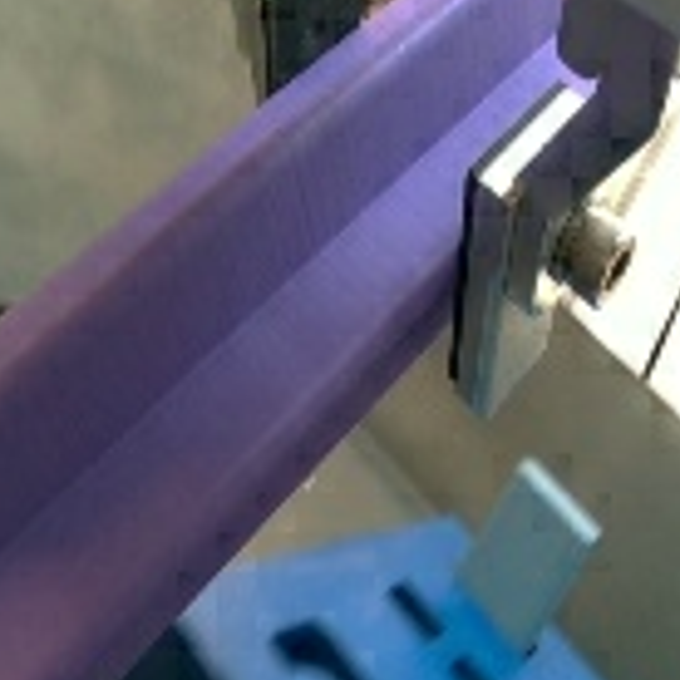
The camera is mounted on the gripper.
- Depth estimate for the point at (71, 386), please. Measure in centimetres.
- 10.5 centimetres
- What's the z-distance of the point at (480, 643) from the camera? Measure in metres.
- 0.312 metres
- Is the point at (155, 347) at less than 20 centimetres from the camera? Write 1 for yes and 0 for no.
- 1
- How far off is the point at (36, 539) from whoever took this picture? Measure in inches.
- 4.1 inches
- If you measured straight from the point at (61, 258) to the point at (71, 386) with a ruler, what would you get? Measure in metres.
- 0.319 metres
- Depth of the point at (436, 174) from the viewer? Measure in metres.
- 0.136 metres
